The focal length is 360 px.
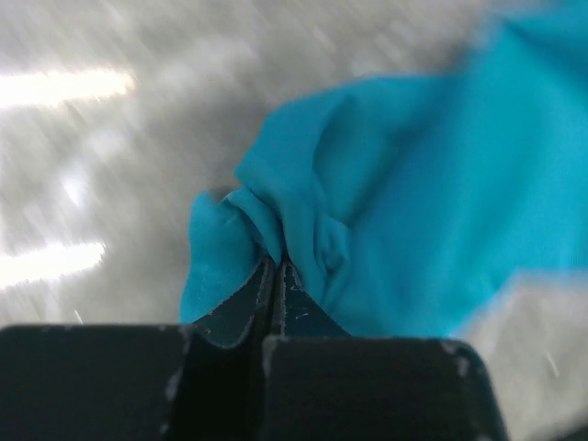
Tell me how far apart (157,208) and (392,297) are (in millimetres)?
118

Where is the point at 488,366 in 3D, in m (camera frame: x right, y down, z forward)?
(0.137, 0.100, 0.249)

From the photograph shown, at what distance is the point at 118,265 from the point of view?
0.152m

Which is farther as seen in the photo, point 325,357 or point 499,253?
point 499,253

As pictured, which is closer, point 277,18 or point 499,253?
point 277,18

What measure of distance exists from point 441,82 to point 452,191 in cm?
5.4

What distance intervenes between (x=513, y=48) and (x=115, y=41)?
183 mm

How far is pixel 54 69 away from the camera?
128 millimetres

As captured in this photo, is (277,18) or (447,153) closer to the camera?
(277,18)

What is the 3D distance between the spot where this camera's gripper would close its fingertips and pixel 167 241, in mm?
50

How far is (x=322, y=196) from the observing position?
0.162 metres

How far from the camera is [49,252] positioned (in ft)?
0.467

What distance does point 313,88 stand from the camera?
6.27 inches

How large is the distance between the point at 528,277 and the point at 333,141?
174mm

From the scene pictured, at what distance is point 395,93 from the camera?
163mm

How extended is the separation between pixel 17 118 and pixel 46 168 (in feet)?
0.062

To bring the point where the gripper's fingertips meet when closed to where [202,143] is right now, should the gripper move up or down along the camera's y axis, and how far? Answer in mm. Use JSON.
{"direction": "up", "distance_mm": 51}

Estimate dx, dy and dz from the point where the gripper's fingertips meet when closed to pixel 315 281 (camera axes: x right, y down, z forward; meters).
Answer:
(0.016, 0.008, 0.005)

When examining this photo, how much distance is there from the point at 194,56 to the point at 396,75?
0.304 ft

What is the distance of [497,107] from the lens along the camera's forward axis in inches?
7.14

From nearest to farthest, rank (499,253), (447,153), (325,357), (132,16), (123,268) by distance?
(325,357), (132,16), (123,268), (447,153), (499,253)

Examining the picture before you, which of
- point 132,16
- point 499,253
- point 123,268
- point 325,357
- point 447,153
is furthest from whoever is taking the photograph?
point 499,253

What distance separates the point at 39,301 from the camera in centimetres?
14.6

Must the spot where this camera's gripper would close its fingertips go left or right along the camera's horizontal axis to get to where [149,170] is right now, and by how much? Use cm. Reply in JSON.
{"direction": "left", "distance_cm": 5.3}

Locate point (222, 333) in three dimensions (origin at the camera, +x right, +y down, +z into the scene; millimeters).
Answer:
(-14, 23, 74)

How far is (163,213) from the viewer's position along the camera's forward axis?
15.3cm

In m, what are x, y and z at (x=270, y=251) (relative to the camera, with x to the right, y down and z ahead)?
(-0.009, 0.011, 0.143)
